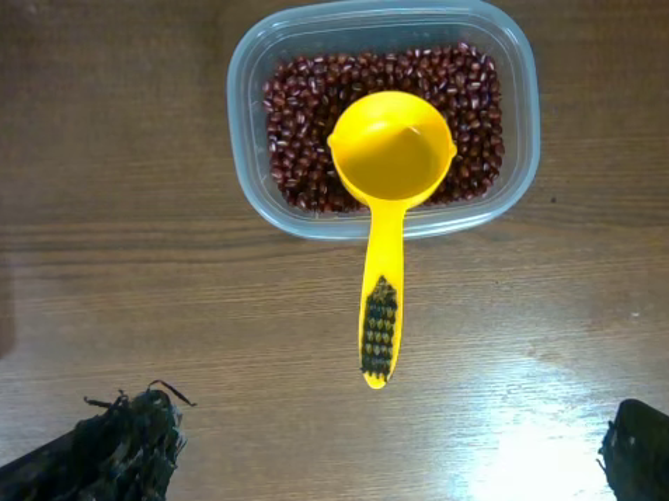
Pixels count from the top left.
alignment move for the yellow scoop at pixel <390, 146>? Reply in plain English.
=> Aligning the claw with the yellow scoop at pixel <390, 146> in the gripper frame takes 0.5 cm to the left and 2.0 cm up.
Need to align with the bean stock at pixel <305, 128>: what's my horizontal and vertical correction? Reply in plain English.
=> Aiming the tool tip at the bean stock at pixel <305, 128> without moving forward requires 5.4 cm to the left and 2.7 cm up.
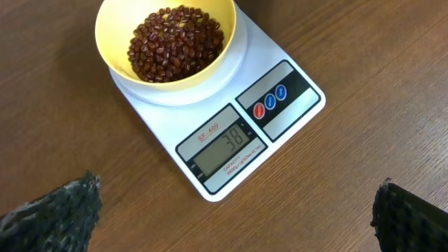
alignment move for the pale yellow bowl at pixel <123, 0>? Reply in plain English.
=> Aligning the claw with the pale yellow bowl in the gripper frame takes 10.9 cm to the left and 2.8 cm up.
